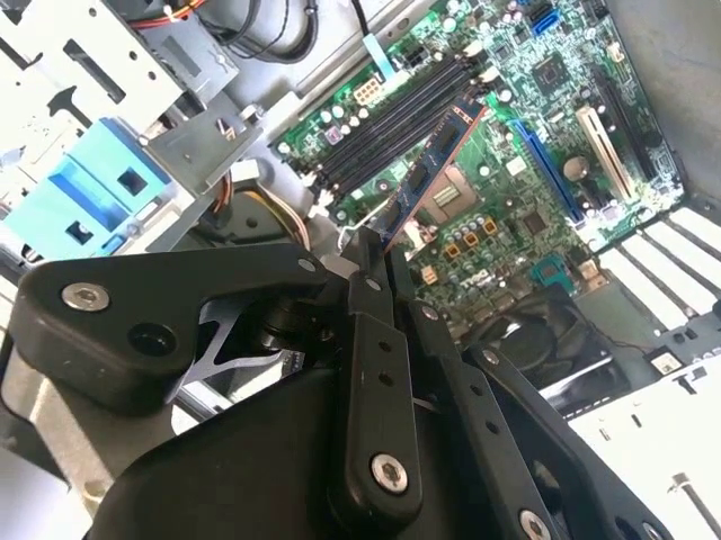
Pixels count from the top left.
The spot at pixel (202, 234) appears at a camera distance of 0.40 meters.
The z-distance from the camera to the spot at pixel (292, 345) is 0.11 meters.
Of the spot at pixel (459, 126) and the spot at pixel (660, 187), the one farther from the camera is the spot at pixel (660, 187).
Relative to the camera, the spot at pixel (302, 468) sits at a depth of 0.07 meters.
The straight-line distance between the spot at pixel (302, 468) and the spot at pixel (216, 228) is 0.35 meters.
